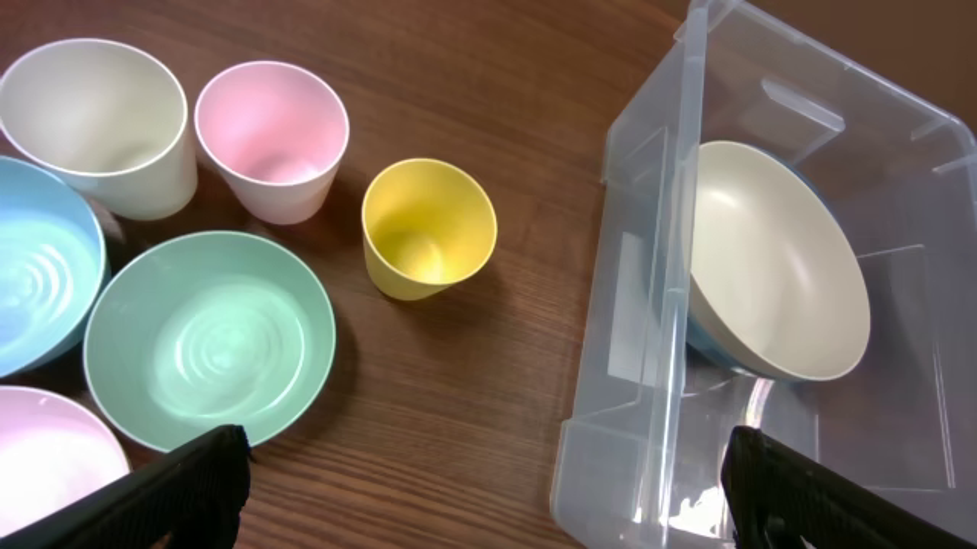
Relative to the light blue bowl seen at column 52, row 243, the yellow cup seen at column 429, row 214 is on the right in the image.
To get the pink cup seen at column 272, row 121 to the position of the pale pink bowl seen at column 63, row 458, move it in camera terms 8.9 cm left, 19.4 cm down and 5.1 cm back.
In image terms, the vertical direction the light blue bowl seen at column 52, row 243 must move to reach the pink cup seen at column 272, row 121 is up.
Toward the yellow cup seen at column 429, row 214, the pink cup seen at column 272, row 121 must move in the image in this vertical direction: down.
